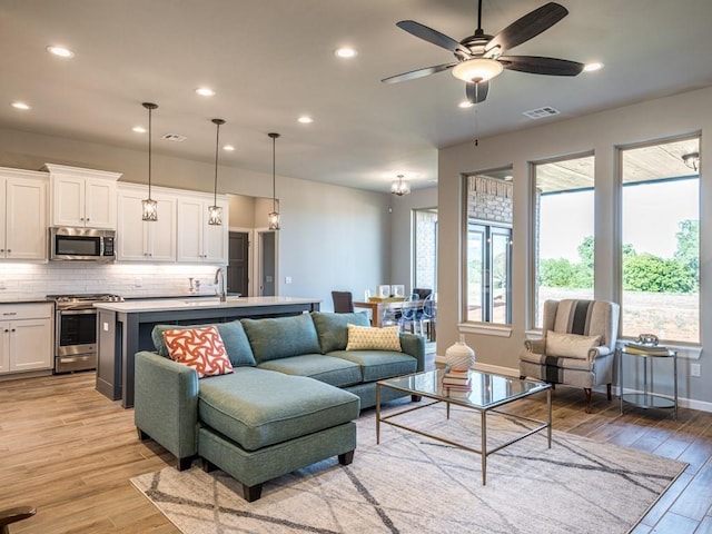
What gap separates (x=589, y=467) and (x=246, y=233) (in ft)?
25.4

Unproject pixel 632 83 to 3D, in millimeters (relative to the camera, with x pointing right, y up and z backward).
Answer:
(2477, 1640, -4152)

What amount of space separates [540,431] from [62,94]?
5.15 meters

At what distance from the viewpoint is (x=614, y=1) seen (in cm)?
288

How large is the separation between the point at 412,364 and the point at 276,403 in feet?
6.59

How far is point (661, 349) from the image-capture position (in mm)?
4113

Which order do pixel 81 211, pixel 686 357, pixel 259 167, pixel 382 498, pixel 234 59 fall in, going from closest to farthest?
pixel 382 498 < pixel 234 59 < pixel 686 357 < pixel 81 211 < pixel 259 167

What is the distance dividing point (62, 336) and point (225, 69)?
377cm

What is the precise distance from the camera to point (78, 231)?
571cm

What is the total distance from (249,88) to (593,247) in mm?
3940

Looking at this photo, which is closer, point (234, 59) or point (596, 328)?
point (234, 59)

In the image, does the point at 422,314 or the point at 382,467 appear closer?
the point at 382,467

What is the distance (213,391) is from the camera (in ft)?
9.58

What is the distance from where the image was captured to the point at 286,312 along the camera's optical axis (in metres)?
5.39

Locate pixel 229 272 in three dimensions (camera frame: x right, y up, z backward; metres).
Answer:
(-2.51, -0.10, -9.20)

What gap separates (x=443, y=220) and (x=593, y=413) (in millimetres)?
3071

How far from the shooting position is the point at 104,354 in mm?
4621

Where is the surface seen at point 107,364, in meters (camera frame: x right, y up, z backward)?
(-2.44, -0.96, -4.55)

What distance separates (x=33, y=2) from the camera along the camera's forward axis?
2914 mm

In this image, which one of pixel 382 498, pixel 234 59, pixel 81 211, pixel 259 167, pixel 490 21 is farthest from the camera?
pixel 259 167

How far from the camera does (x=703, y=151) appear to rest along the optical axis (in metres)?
4.29

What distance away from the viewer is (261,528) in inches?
89.1

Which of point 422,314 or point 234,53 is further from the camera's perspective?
point 422,314
